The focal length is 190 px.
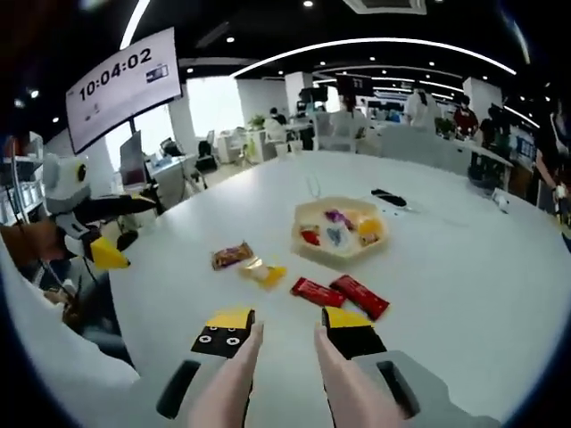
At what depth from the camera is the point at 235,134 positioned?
13.632 feet

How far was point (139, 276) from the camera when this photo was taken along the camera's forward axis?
33.1 cm

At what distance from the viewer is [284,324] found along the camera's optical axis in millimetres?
236

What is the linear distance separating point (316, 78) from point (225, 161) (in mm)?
4726

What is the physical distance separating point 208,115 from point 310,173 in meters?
5.061

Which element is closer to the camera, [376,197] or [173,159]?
[376,197]

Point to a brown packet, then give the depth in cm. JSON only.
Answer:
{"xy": [232, 256], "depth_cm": 35.0}

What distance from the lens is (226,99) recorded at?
4.529 meters

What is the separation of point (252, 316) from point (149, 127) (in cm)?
506.6

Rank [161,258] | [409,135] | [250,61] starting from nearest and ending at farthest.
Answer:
[161,258] < [409,135] < [250,61]

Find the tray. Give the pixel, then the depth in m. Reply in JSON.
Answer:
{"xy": [342, 230], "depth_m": 0.371}

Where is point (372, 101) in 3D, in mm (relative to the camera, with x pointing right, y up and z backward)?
(2871, 4128, -5087)

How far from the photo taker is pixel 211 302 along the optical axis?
27.5cm

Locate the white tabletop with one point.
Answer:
[464,267]

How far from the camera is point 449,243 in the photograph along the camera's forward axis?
305mm

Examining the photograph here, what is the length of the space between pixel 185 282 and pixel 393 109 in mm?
6918

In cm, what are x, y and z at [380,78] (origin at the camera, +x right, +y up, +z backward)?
(309.4, 484.5, -445.9)

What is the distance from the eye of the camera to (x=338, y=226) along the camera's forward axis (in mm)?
384

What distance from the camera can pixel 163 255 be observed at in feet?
1.299

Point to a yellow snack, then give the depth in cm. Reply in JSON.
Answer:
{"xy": [265, 273], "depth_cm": 30.5}

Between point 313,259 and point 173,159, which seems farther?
point 173,159
